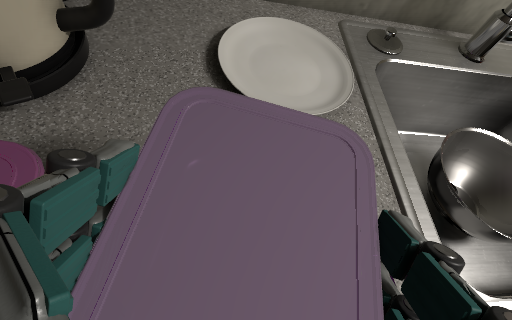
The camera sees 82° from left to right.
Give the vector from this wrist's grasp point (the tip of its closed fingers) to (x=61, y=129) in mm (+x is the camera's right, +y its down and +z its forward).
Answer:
(-205, -63, 170)

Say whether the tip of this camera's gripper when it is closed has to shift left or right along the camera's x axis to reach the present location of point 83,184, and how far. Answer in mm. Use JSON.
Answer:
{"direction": "left", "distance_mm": 53}

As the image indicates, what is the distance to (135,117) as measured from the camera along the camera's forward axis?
34.2cm

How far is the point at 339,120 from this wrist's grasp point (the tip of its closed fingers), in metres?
0.298

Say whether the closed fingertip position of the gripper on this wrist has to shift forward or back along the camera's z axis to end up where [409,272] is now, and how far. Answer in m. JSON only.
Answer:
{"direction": "back", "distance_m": 0.032}

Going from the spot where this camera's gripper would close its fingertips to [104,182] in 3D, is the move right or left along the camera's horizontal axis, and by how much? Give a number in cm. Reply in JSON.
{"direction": "left", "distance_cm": 5.5}

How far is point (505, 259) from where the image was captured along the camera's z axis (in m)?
0.545

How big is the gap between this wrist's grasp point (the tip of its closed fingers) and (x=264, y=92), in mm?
276

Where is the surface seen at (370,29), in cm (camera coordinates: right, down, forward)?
(21.0, -23.9, 54.2)

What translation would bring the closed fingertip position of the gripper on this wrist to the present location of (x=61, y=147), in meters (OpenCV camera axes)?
(-0.198, -0.043, 0.159)

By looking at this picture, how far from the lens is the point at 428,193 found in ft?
1.937

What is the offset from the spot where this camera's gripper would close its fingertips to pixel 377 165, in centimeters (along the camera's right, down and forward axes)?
(15.7, -2.3, 23.2)

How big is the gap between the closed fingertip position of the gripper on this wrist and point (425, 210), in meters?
0.292

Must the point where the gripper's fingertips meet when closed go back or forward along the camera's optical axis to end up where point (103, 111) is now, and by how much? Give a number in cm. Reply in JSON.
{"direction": "forward", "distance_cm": 19.2}

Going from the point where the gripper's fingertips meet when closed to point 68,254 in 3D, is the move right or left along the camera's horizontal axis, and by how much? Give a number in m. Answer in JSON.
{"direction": "left", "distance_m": 0.061}

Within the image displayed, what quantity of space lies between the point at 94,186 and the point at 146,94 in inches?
11.36

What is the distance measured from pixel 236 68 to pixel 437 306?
0.364m

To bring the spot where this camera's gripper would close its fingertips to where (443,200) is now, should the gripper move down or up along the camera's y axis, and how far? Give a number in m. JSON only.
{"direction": "down", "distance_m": 0.038}

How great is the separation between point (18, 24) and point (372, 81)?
1.463 feet

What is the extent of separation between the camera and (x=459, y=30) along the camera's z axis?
608 mm
